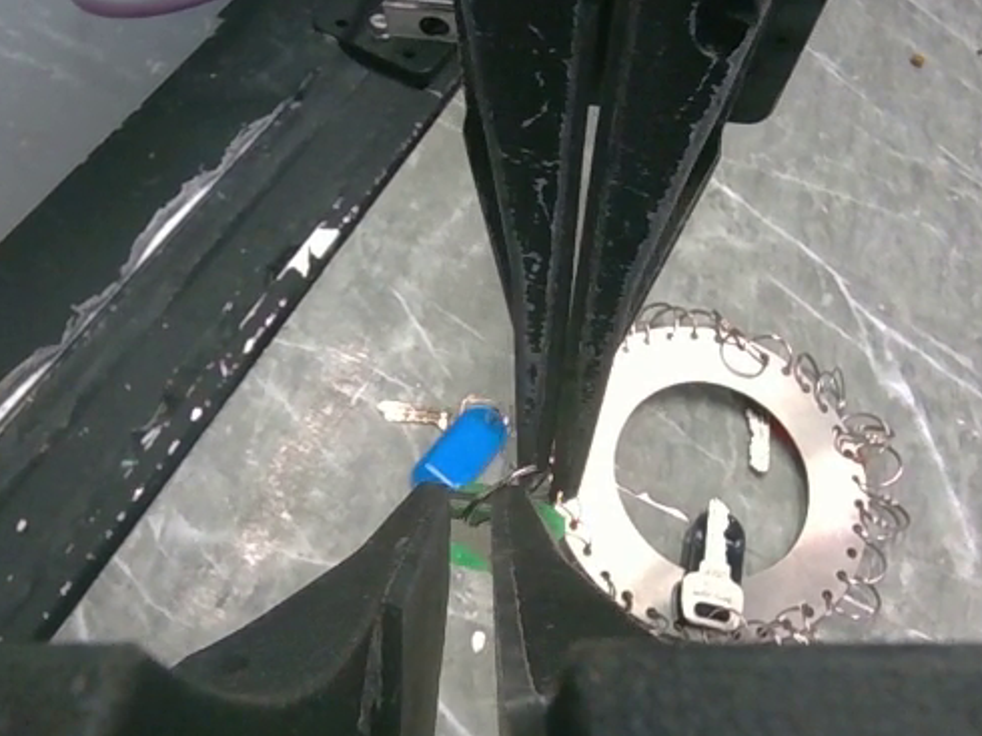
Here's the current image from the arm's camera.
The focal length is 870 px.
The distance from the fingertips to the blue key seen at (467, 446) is 21 cm.
